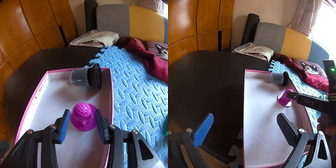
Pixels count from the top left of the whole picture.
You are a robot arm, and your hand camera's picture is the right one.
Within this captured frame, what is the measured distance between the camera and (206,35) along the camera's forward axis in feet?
2.310

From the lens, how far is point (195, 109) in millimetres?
182

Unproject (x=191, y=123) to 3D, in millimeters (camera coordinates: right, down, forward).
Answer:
(-164, 104, 148)

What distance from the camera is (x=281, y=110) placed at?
21.5 centimetres

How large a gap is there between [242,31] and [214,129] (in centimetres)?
142.3

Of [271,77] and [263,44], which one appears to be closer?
[271,77]

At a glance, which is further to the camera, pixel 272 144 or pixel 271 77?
pixel 271 77

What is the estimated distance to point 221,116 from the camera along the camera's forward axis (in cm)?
18.5

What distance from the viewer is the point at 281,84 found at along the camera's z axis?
28.8cm

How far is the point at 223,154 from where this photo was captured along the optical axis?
0.111m

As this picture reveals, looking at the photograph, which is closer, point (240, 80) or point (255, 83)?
point (255, 83)

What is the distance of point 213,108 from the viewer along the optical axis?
19.9 centimetres

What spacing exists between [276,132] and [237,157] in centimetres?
11.1

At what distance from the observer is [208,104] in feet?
0.673

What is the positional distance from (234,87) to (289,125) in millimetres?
229

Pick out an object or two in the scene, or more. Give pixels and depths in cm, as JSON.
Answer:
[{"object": "dark table", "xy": [200, 77], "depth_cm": 29.6}]

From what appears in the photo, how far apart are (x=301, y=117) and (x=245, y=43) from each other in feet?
3.703

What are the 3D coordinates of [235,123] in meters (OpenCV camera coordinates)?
(-0.040, 0.099, 0.177)
